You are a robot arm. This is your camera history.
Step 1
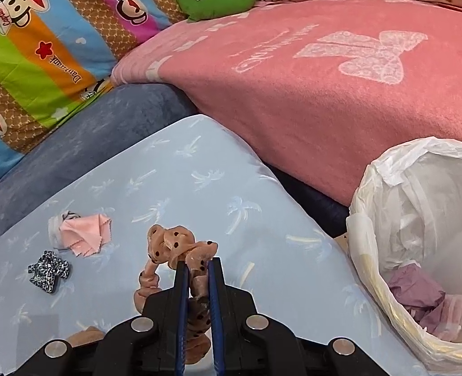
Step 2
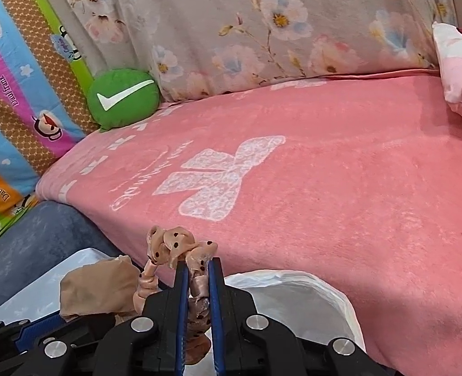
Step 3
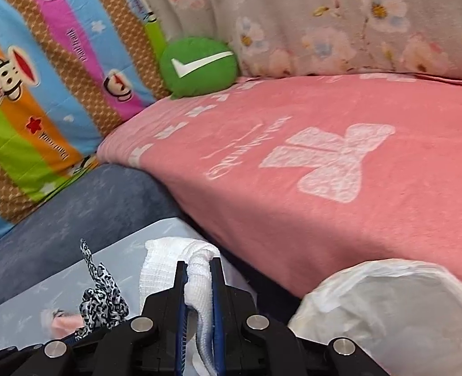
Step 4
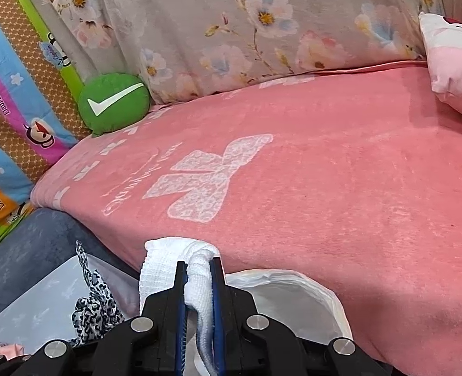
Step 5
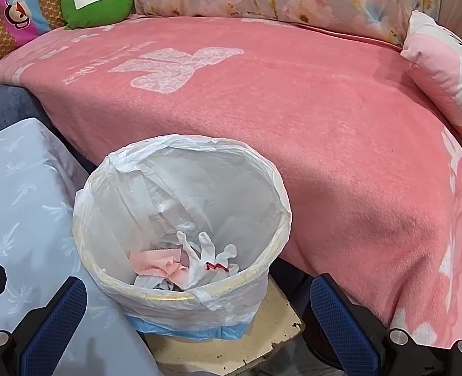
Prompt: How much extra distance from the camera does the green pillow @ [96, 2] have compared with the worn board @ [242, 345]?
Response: 0.538 m.

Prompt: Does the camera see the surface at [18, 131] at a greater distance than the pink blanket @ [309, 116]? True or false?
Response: True.

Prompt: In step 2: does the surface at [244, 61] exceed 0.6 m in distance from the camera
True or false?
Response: True.

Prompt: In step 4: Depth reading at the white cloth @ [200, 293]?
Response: 0.104 m.

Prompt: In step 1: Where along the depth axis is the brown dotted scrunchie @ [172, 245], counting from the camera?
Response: 0.132 m.

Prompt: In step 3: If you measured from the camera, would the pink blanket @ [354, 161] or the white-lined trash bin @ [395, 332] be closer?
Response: The white-lined trash bin.

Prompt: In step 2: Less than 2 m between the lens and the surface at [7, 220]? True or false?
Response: True.

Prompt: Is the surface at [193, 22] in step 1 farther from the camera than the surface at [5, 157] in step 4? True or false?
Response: True.

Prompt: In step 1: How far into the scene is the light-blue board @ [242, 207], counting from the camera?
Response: 0.315 m.

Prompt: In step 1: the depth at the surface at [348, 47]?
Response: 0.448 m.

